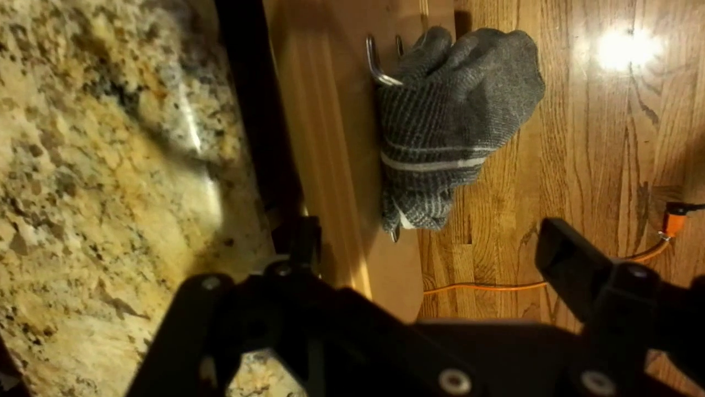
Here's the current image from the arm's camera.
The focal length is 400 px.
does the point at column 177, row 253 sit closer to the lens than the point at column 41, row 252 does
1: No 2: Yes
2: Yes
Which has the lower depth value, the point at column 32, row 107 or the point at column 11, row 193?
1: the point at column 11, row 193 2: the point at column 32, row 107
2: the point at column 32, row 107
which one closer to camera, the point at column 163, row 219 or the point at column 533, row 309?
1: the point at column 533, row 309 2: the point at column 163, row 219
2: the point at column 163, row 219
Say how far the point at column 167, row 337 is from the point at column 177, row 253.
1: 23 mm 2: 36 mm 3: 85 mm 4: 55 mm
3: 85 mm
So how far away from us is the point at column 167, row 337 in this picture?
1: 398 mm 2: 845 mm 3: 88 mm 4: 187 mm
3: 88 mm
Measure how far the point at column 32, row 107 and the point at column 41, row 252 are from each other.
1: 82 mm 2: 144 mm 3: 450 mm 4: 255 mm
1: 82 mm
